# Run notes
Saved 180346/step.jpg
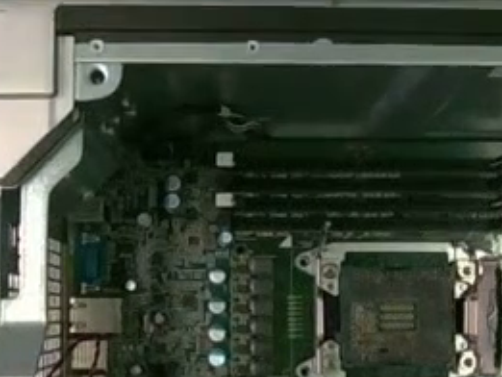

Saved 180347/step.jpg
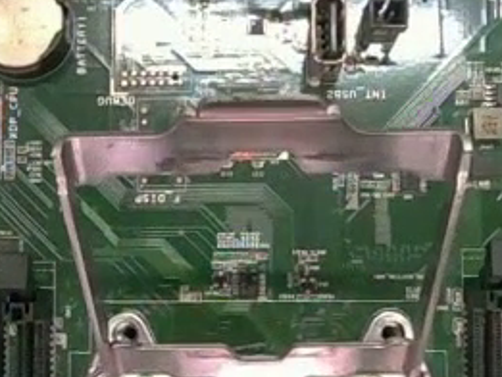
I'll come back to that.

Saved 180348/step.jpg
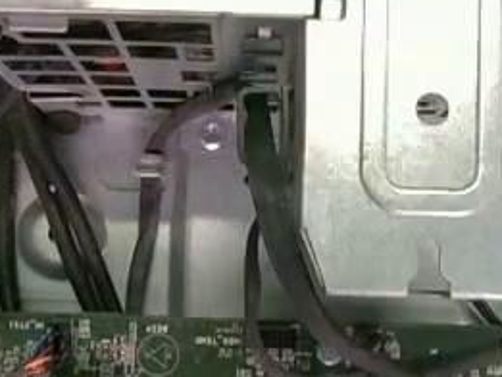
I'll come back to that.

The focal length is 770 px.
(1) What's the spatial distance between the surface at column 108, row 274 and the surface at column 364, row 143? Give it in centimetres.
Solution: 11.9 centimeters
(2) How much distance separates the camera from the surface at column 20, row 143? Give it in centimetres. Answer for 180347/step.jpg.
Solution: 16.6 centimeters
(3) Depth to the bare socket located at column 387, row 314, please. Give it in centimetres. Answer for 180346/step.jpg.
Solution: 38.5 centimeters
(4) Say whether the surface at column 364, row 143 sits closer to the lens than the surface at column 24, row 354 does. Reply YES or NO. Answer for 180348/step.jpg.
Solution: YES
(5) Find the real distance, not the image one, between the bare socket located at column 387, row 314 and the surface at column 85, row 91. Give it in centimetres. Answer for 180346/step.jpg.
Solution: 20.7 centimeters
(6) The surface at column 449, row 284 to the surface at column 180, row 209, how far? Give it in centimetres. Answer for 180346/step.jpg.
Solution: 14.3 centimeters
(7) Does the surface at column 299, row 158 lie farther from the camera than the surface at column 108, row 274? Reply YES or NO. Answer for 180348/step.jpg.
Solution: NO
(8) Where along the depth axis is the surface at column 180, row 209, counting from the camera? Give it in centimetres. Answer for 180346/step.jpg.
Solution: 39.3 centimeters
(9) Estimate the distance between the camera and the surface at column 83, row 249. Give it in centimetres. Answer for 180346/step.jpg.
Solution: 37.9 centimeters
